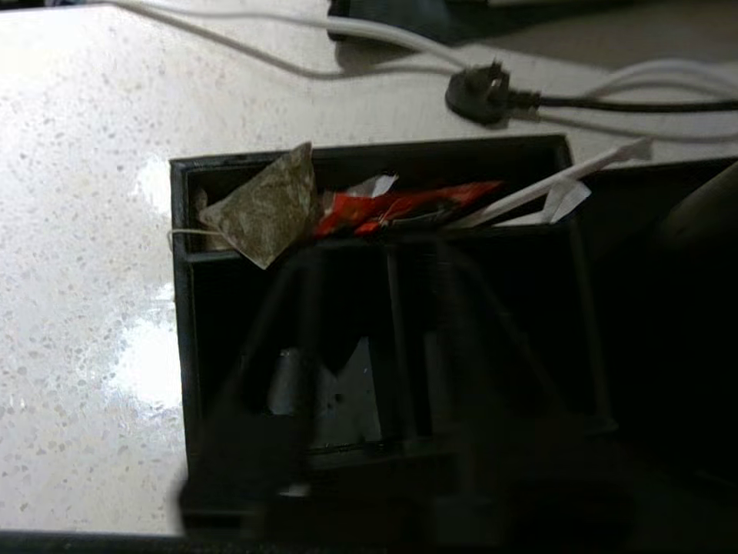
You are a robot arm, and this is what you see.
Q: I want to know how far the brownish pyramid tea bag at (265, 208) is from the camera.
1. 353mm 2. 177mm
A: 2
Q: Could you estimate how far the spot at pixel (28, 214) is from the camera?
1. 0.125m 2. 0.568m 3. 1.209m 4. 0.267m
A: 4
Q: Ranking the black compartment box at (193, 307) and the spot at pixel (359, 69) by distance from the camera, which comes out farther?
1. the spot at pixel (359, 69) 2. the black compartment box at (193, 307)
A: 1
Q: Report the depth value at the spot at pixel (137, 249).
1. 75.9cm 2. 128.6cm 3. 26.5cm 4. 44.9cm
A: 3
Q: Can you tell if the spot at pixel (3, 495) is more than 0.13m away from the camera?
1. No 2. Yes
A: 2
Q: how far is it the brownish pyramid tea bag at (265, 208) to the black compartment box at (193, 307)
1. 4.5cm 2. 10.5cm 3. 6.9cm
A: 1
